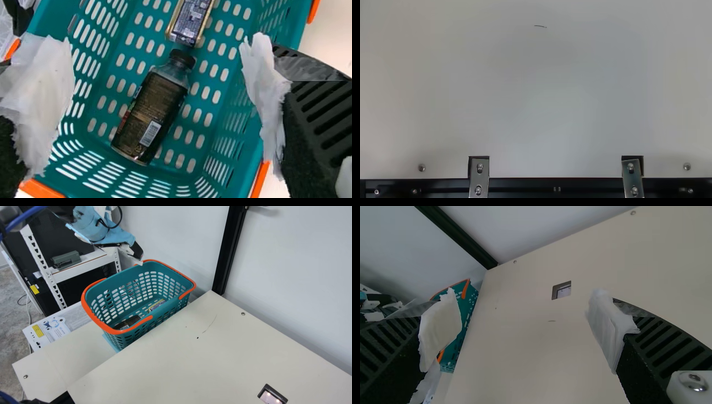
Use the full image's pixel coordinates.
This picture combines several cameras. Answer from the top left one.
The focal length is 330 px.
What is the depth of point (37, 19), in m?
0.34
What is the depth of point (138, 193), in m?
0.39
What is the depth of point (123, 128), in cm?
44.3
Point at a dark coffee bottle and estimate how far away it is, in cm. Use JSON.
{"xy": [152, 116], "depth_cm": 44.1}
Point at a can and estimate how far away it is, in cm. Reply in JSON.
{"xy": [191, 12], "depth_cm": 49.2}
